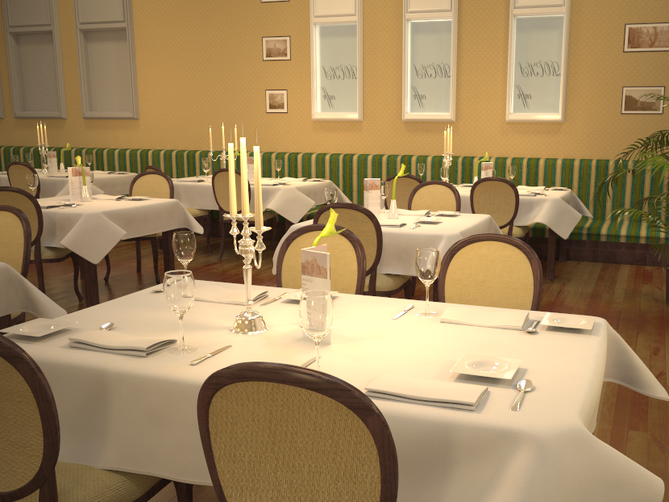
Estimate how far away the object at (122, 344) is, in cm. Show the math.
Edges: (71, 335), (167, 347)
True size ~ 28.3 cm
Size in pixels = sqrt((167 - 71)**2 + (347 - 335)**2) = 97 px
Focal length ~ 710 px
Depth = focal length * true size / size in pixels = 710 * 28.3 / 97 = 207.1 cm
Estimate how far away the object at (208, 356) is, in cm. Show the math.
Edges: (190, 364), (230, 344)
True size ~ 12.7 cm
Size in pixels = sqrt((230 - 190)**2 + (364 - 344)**2) = 45 px
Depth = focal length * true size / size in pixels = 710 * 12.7 / 45 = 200.4 cm
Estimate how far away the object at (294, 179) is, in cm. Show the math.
Edges: (280, 180), (307, 179)
True size ~ 31.0 cm
Size in pixels = sqrt((307 - 280)**2 + (180 - 179)**2) = 27 px
Depth = focal length * true size / size in pixels = 710 * 31.0 / 27 = 815.2 cm
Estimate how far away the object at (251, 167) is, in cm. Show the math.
Edges: (250, 156), (251, 182)
True size ~ 29.0 cm
Size in pixels = sqrt((251 - 250)**2 + (182 - 156)**2) = 26 px
Depth = focal length * true size / size in pixels = 710 * 29.0 / 26 = 791.9 cm
